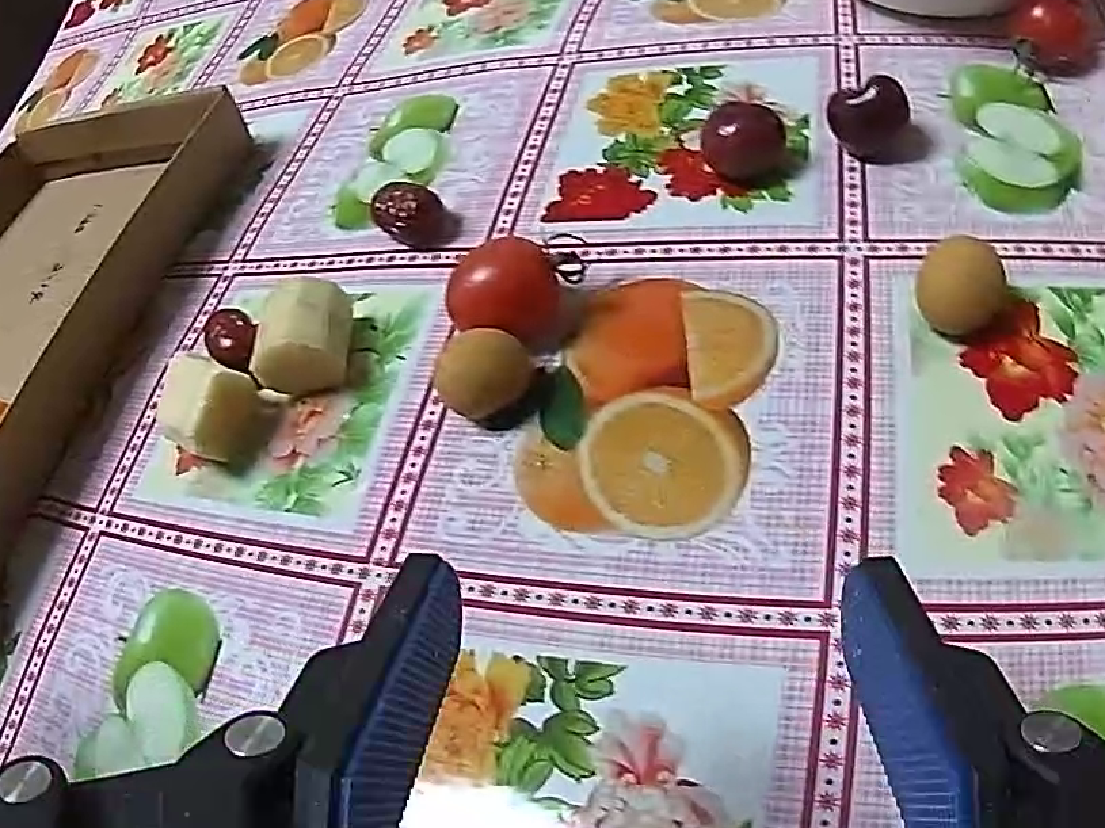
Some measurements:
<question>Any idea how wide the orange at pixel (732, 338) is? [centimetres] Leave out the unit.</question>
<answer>2.7</answer>
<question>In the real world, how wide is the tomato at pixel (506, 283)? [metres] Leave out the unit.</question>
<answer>0.034</answer>
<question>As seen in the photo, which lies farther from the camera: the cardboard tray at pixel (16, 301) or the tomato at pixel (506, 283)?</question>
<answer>cardboard tray</answer>
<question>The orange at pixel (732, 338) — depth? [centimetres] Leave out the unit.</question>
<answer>24.4</answer>
